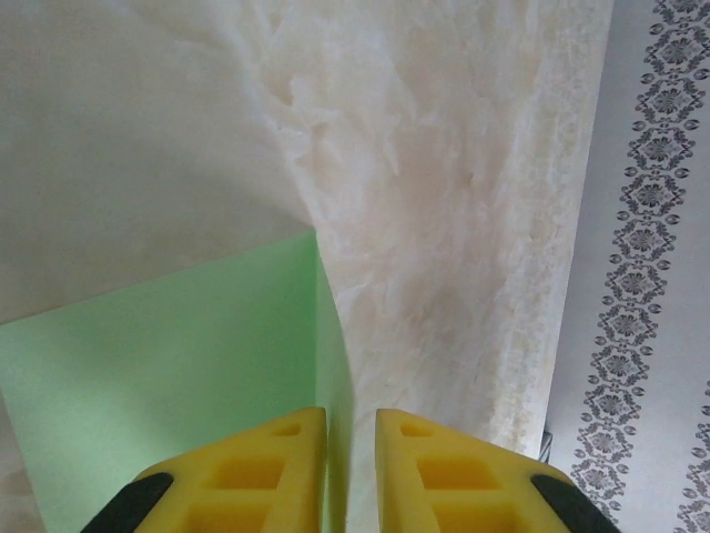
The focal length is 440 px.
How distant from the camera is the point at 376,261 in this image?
0.190 meters

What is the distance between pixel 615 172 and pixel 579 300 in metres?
0.184

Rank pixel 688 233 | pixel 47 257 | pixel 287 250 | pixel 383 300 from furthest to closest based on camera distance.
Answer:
pixel 688 233 → pixel 383 300 → pixel 287 250 → pixel 47 257

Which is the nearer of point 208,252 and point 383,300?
point 208,252

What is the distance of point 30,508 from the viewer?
0.308 ft

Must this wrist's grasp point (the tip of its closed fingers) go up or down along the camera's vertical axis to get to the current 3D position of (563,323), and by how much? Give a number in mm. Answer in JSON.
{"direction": "down", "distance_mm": 45}

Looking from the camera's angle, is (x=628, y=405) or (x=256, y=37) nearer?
(x=256, y=37)

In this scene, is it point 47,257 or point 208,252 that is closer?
point 47,257

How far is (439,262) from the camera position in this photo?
24.2 centimetres

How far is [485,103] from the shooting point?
0.256 metres

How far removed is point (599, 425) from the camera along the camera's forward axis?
0.631 m

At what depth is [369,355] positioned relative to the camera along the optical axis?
0.198m

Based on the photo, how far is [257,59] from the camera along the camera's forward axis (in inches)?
4.81

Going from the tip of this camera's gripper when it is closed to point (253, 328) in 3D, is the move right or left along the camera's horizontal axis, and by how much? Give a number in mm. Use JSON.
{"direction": "left", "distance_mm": 30}

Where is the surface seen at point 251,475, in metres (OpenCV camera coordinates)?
(-0.016, 0.034, 0.072)

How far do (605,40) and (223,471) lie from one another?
0.635 metres

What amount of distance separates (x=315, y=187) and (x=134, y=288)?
69mm

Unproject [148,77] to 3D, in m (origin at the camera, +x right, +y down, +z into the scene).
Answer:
(-0.046, -0.044, 0.099)

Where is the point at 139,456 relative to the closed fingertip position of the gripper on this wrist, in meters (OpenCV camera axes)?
(-0.055, 0.014, 0.019)

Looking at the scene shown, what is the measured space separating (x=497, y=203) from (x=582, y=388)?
0.471m

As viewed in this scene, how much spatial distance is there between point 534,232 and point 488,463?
0.364 meters

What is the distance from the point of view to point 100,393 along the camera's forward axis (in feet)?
0.334

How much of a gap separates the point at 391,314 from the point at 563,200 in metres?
0.349

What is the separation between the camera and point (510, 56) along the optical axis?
27.7 cm

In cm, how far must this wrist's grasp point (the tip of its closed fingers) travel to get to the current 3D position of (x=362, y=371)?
10.2

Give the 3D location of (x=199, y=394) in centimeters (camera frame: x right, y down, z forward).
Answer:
(-4.2, 3.6, 12.4)

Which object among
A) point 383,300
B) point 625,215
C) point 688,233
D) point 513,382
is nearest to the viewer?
point 383,300
